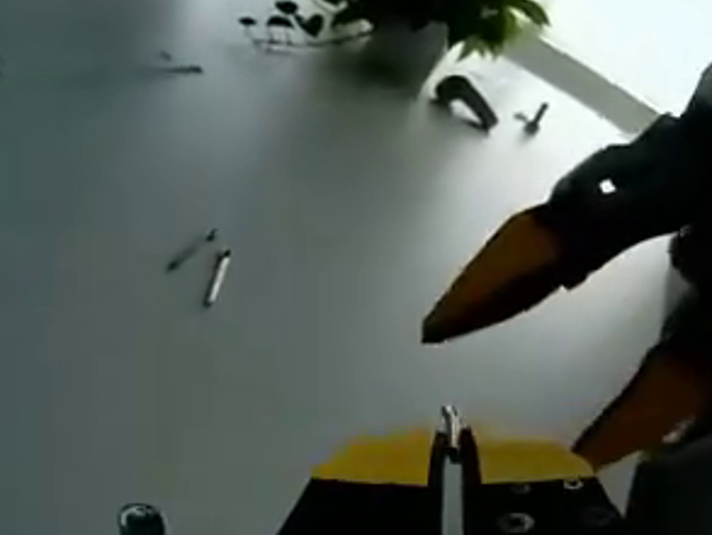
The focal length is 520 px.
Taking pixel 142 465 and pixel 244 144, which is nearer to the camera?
pixel 142 465

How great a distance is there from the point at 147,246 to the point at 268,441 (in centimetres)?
14.4

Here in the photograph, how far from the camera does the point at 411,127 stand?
0.678 metres

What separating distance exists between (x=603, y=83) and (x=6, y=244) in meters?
2.424

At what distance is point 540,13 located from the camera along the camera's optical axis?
2.383 feet

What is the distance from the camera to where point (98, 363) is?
0.229 metres

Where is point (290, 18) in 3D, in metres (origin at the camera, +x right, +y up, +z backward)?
(-0.107, 0.359, -0.693)

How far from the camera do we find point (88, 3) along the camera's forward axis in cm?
56.4

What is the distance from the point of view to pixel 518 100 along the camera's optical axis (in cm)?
118.8

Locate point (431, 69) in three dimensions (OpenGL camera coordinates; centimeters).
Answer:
(12.7, 34.7, -85.2)

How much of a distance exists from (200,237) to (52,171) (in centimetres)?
12.1

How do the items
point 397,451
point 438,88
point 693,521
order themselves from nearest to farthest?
point 397,451 → point 693,521 → point 438,88

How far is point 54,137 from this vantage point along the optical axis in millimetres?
340

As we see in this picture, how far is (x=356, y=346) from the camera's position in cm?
31.5

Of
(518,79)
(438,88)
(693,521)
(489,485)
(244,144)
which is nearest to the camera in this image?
(489,485)

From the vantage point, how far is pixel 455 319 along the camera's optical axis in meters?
0.176

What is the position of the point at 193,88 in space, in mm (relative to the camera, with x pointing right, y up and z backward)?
(-175, 179, -497)

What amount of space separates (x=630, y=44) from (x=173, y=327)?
2418mm

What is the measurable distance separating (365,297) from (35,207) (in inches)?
9.07

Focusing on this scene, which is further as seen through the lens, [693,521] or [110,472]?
[693,521]

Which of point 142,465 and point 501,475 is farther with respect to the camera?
point 142,465

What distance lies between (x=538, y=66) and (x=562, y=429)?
2332 millimetres

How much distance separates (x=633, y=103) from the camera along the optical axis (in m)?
2.029
